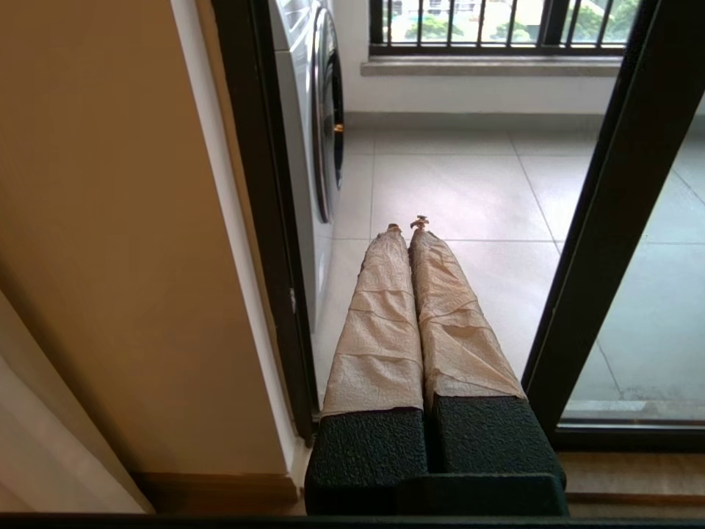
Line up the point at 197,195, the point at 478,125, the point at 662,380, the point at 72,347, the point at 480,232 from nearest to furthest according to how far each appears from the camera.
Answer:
1. the point at 197,195
2. the point at 72,347
3. the point at 662,380
4. the point at 480,232
5. the point at 478,125

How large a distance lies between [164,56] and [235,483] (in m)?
0.708

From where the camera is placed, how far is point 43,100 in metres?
0.394

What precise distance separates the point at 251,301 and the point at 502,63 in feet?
5.131

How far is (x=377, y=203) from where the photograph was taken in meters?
1.578

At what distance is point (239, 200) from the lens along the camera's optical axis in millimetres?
537

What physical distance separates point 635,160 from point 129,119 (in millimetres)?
531

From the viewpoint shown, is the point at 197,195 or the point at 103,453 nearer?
the point at 197,195

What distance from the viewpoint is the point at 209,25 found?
425mm

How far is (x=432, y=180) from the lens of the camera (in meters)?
1.658

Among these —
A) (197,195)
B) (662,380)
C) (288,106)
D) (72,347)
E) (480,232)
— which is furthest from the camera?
(480,232)

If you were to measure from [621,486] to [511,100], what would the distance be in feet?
4.660

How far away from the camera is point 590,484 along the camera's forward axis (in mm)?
890

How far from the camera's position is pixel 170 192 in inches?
17.67

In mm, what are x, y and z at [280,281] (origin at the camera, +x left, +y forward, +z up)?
(94, 629, -23)

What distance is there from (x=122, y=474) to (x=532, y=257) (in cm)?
114.8

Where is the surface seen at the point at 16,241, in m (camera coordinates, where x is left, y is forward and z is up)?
(0.336, 0.483, 0.023)

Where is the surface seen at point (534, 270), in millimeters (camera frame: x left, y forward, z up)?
(-524, 1345, -20)

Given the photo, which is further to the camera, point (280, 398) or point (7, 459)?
point (280, 398)

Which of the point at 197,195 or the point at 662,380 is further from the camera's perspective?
the point at 662,380

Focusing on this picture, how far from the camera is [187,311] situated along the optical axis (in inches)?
21.46

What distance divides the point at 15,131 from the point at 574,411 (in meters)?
1.055

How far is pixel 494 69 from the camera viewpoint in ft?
5.722
